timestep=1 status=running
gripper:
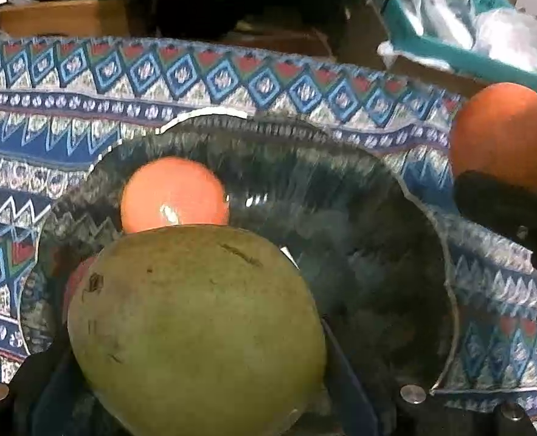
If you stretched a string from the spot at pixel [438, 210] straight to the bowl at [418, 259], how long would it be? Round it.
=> 7 cm
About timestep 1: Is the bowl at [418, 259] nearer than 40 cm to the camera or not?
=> yes
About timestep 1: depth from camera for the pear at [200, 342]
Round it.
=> 7 cm
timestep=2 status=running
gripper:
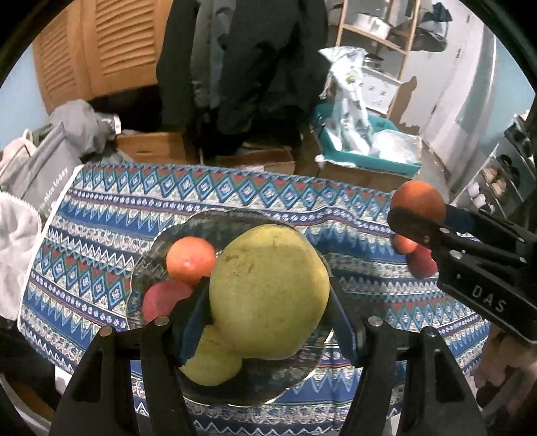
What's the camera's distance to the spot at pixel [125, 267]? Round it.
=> 26 cm
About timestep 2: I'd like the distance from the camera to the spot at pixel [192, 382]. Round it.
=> 16 cm
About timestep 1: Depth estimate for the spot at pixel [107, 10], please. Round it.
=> 62 cm
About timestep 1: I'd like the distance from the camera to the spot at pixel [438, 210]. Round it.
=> 26 cm
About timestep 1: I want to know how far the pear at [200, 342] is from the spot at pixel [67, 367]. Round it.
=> 4 cm
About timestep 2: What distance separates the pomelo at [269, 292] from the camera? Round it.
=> 8 cm
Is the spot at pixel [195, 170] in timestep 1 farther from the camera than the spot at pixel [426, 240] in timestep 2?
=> yes
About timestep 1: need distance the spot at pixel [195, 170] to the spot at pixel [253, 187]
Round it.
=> 5 cm
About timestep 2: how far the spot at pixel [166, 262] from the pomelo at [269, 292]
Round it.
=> 19 cm
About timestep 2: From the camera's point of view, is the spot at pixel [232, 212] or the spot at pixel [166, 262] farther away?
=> the spot at pixel [232, 212]
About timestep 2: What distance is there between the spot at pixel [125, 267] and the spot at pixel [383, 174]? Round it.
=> 67 cm
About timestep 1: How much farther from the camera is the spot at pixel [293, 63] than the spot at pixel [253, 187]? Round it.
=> 6 cm
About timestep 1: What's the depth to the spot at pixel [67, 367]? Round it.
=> 8 cm
